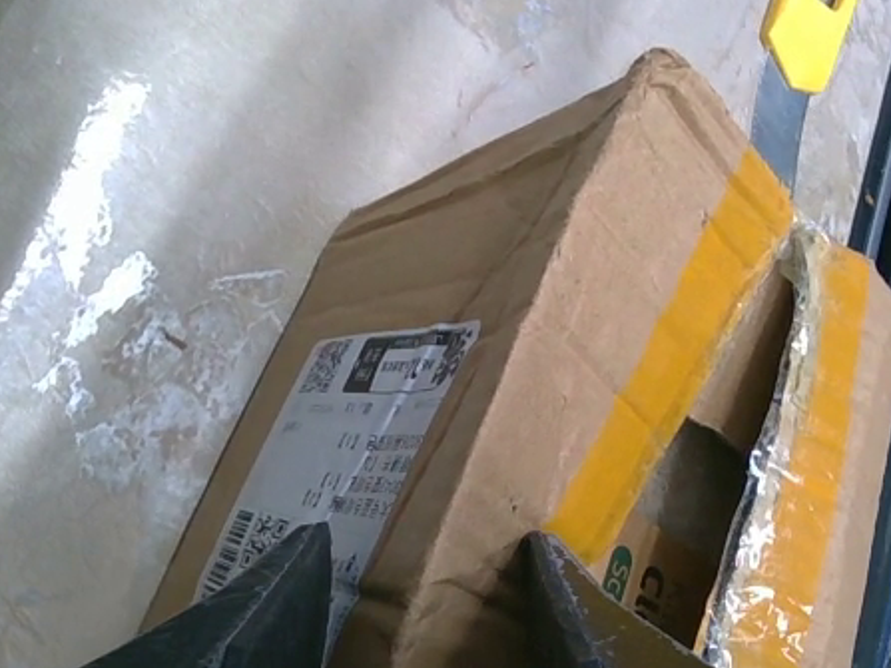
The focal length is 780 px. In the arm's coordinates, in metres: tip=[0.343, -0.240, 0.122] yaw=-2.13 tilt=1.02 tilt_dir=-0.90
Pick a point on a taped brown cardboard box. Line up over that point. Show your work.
Taped brown cardboard box: pixel (575, 270)
Spot straight below the gripper: (424, 545)
Error right in the image: about 0.016 m
Error up in the image: about 0.050 m
Image right, in the arm's axes = (cos(yaw), sin(yaw)) = (cos(-2.13), sin(-2.13)) = (-0.531, -0.848)
Image up, in the arm's axes = (-sin(yaw), cos(yaw)) = (0.848, -0.531)
Move = error right * image right + error up * image up = 0.016 * (-0.531, -0.848) + 0.050 * (0.848, -0.531) = (0.034, -0.040) m
New position = tip + move = (0.343, -0.240) + (0.034, -0.040) = (0.377, -0.280) m
Length of the move = sqrt(0.034^2 + (-0.040)^2) = 0.052 m
Lined up to begin with (within 0.02 m)? 0.052 >= 0.02, so no
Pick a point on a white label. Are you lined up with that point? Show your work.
White label: pixel (345, 451)
Spot straight below the gripper: (424, 545)
Error right in the image: about -0.007 m
Error up in the image: about 0.019 m
Image right, in the arm's axes = (cos(yaw), sin(yaw)) = (cos(-2.13), sin(-2.13)) = (-0.531, -0.848)
Image up, in the arm's axes = (-sin(yaw), cos(yaw)) = (0.848, -0.531)
Move = error right * image right + error up * image up = -0.007 * (-0.531, -0.848) + 0.019 * (0.848, -0.531) = (0.020, -0.004) m
New position = tip + move = (0.343, -0.240) + (0.020, -0.004) = (0.363, -0.244) m
Length of the move = sqrt(0.020^2 + (-0.004)^2) = 0.02040 m
Lined up (within 0.02 m)? 0.02040 >= 0.02, so no
